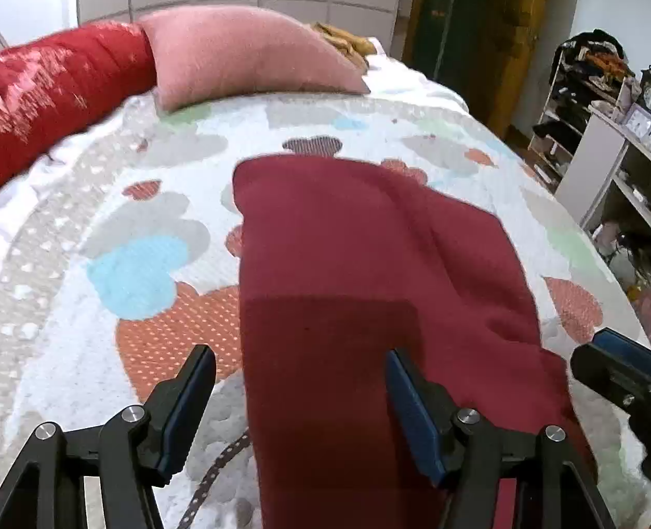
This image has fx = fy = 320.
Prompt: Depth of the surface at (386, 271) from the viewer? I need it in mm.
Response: 158 mm

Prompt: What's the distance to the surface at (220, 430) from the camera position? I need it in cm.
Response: 15.0 cm

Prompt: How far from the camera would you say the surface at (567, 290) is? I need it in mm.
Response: 272 mm

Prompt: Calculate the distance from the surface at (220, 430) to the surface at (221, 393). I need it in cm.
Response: 2.3 cm

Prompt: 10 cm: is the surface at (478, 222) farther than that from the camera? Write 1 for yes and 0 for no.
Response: 1

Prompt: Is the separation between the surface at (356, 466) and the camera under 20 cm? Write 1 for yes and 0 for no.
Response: 1

